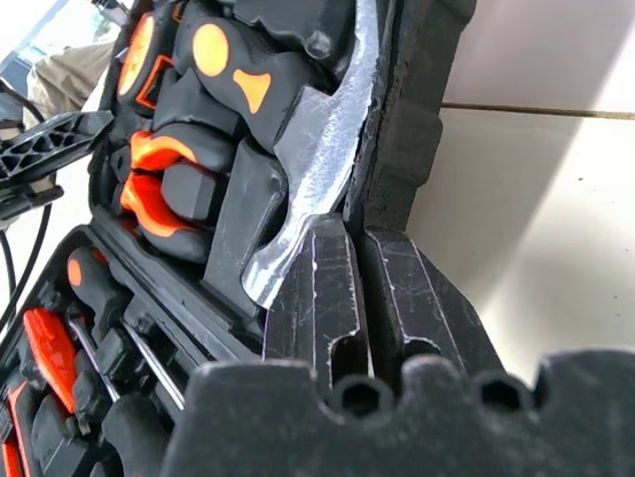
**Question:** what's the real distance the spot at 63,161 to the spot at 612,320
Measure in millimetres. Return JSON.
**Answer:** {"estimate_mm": 292}

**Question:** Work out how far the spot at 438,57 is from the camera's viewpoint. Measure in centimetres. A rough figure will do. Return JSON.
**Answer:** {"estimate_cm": 11}

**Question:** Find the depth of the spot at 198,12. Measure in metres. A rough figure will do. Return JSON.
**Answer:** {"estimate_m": 0.18}

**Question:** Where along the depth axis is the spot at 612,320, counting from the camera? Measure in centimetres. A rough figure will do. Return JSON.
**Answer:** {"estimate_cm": 12}

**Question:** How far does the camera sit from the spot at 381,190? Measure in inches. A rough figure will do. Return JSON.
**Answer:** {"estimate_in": 4}

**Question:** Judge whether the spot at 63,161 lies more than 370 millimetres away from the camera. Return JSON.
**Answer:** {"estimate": false}

